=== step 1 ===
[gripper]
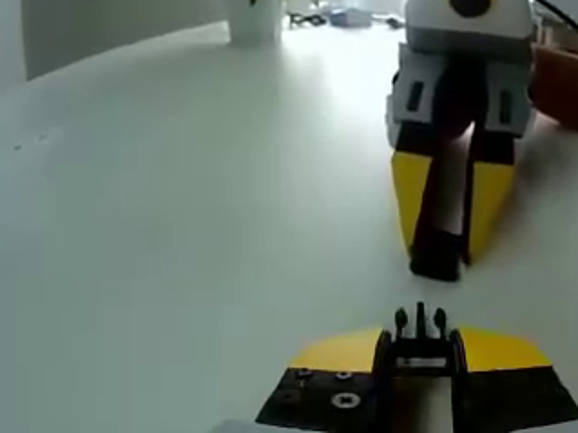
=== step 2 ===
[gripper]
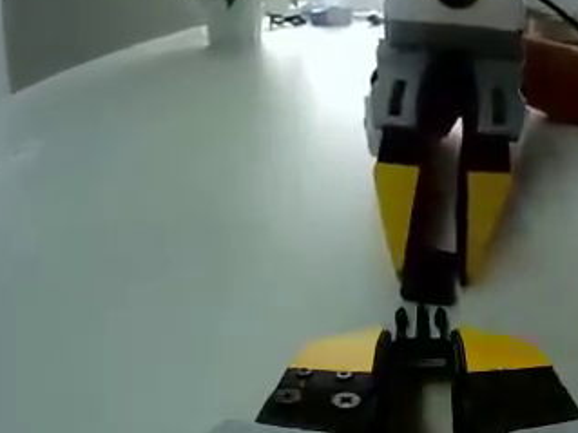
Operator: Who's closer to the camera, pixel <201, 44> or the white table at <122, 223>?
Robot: The white table at <122, 223>.
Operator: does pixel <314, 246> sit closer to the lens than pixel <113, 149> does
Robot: Yes.
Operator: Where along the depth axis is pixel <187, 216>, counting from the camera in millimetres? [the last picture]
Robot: 230mm.
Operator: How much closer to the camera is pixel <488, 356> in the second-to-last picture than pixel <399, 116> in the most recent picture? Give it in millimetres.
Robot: 97mm.
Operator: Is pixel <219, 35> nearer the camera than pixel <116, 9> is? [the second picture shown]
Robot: Yes.
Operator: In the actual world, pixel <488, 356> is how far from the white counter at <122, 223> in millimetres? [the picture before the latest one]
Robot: 219mm.
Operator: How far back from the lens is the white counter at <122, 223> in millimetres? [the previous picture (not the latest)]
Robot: 234mm.
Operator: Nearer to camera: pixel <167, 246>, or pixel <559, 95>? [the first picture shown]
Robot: Pixel <167, 246>.
